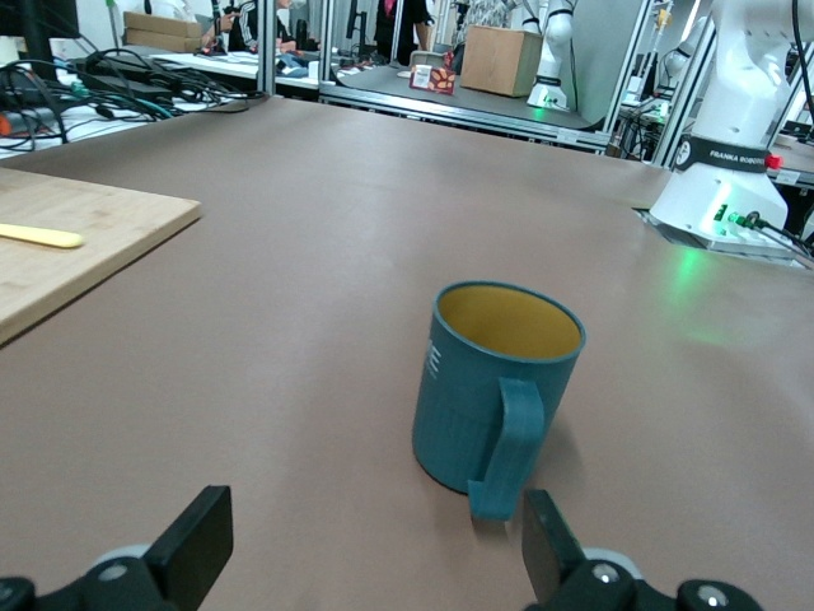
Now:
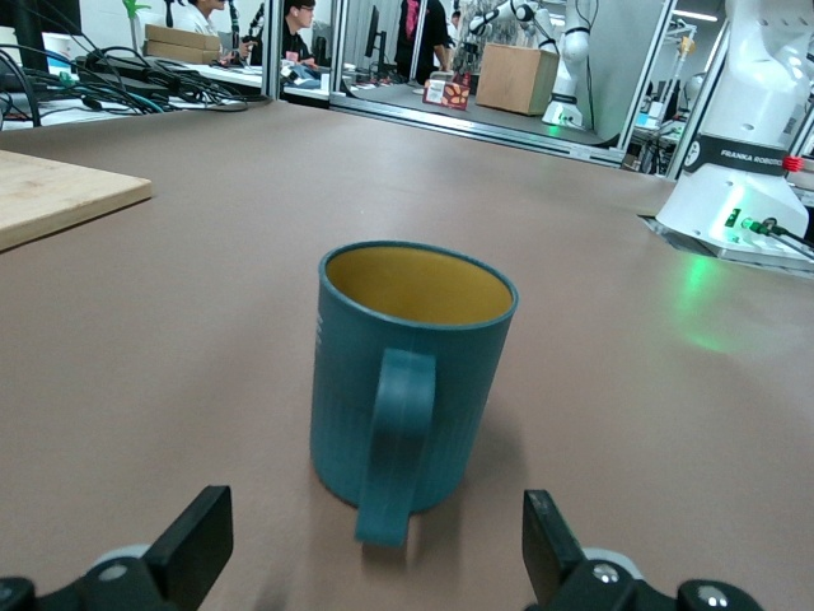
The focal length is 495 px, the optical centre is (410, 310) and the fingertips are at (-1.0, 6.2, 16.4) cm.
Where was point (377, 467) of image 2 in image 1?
[498, 466]
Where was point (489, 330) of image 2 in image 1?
[570, 360]
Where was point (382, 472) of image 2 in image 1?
[502, 470]
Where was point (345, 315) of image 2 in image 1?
[463, 352]
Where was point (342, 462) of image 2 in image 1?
[450, 459]
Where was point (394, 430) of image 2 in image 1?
[517, 441]
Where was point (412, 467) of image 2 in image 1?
[523, 465]
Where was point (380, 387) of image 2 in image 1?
[506, 411]
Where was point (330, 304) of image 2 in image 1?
[448, 343]
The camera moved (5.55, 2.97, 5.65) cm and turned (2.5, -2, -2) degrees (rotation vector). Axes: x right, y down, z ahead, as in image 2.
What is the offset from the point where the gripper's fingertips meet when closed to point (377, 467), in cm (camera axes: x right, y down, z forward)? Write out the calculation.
Match in image 1: (498, 466)
Lens distortion: small
Corrected for the turn = (498, 466) rotated by (-2.5, 2, 2) degrees = (511, 495)
Shift in x = 511 - 377 = 134 px
Pixels from centre = 511 - 410 = 101 px
Depth = (focal length * move right - pixels from centre * move ahead) / shift = (495 * 5.55 - 101 * 5.65) / 134 = (2747.25 - 570.65) / 134 = 2176.6 / 134 = 16.2 cm
Right of the camera = (x - centre x) * depth / focal length = (377 - 410) * 16.2 / 495 = -1.1 cm
Down from the camera = (y - centre y) * depth / focal length = (467 - 310) * 16.2 / 495 = 5.1 cm
Offset = (right, down, depth) - fingertips = (-1.1, 5.1, 16.2) - (-1.0, 6.2, 16.4) = (-0.1, -1.1, -0.2) cm
Between the fingers? maybe
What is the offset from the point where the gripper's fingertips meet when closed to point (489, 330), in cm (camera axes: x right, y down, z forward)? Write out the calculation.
Match in image 1: (570, 360)
Lens distortion: small
Corrected for the turn = (570, 360) rotated by (-2.5, 2, 2) degrees = (588, 389)
Shift in x = 588 - 489 = 99 px
Pixels from centre = 588 - 410 = 178 px
Depth = (focal length * move right - pixels from centre * move ahead) / shift = (495 * 5.55 - 178 * 5.65) / 99 = (2747.25 - 1005.7) / 99 = 1741.55 / 99 = 17.6 cm
Right of the camera = (x - centre x) * depth / focal length = (489 - 410) * 17.6 / 495 = 2.8 cm
Down from the camera = (y - centre y) * depth / focal length = (330 - 310) * 17.6 / 495 = 0.7 cm
Offset = (right, down, depth) - fingertips = (2.8, 0.7, 17.6) - (-1.0, 6.2, 16.4) = (3.8, -5.5, 1.2) cm
Between the fingers? no
